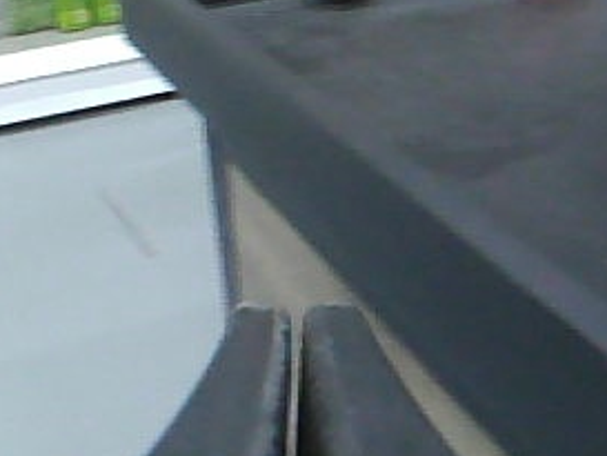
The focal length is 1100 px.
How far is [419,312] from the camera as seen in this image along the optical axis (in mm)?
673

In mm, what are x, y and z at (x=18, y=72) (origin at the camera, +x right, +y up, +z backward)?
(-743, 404, -2825)

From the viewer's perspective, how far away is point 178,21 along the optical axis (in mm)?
1033

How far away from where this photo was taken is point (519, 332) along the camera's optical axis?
561 mm

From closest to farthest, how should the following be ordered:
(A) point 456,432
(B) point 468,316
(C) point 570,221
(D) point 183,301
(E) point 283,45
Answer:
(B) point 468,316, (C) point 570,221, (A) point 456,432, (E) point 283,45, (D) point 183,301

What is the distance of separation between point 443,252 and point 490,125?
0.994 feet

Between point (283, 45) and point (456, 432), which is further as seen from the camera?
point (283, 45)

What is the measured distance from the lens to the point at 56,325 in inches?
77.96

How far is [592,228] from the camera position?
2.404 feet

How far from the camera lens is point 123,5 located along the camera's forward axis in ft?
3.994

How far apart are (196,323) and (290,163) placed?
45.29 inches

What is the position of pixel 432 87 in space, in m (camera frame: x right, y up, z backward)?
(0.115, 0.126, -0.981)

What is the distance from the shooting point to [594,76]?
982 mm

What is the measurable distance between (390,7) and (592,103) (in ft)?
1.154

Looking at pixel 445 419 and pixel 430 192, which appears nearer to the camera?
pixel 430 192

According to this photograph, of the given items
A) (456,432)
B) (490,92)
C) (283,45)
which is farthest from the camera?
(283,45)

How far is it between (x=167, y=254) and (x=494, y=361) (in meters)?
1.633

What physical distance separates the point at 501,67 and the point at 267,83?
0.279 metres

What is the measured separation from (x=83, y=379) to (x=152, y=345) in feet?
0.433

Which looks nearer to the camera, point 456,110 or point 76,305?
point 456,110

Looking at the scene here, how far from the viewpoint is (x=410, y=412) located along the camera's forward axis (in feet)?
0.307

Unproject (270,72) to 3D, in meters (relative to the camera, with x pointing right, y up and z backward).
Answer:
(-0.027, 0.122, -0.852)

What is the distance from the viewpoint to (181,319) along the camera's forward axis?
196.2 centimetres
